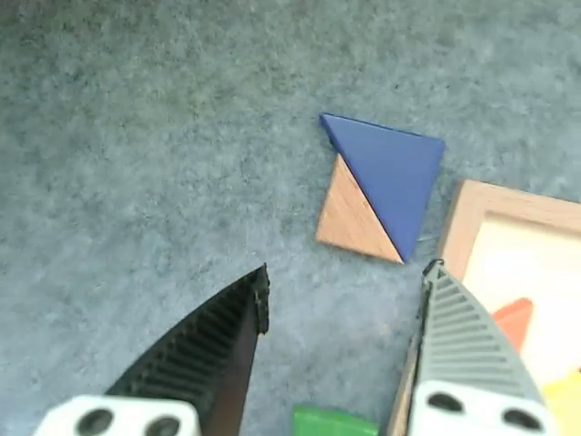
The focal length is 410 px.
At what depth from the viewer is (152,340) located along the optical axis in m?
0.179

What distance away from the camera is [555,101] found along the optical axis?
149 millimetres

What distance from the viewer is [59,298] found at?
184mm

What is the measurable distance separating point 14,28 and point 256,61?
105 mm

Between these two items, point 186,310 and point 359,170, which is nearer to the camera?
point 359,170

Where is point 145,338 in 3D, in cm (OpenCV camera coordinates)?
(-6.3, 5.2, 18.0)

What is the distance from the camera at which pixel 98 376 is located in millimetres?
184

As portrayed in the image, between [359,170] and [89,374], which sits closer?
[359,170]

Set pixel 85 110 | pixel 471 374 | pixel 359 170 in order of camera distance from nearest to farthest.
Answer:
1. pixel 471 374
2. pixel 359 170
3. pixel 85 110

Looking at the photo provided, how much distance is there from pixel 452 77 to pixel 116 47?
133 mm

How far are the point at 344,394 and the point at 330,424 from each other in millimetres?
13

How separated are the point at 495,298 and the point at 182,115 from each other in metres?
0.142

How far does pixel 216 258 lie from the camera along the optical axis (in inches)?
6.76

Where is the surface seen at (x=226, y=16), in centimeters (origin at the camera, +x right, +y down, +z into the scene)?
(-2.5, -7.8, 16.2)

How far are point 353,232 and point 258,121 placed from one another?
58mm

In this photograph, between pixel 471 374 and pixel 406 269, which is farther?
pixel 406 269

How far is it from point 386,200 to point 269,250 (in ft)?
0.169

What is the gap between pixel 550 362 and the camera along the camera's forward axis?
6.15 inches

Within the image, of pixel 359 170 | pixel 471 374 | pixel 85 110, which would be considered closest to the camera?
pixel 471 374

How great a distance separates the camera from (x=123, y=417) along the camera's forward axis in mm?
71

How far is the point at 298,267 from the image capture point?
0.551 feet

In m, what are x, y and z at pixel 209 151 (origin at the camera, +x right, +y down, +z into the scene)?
(-0.033, -0.027, 0.168)

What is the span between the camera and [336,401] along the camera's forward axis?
172mm
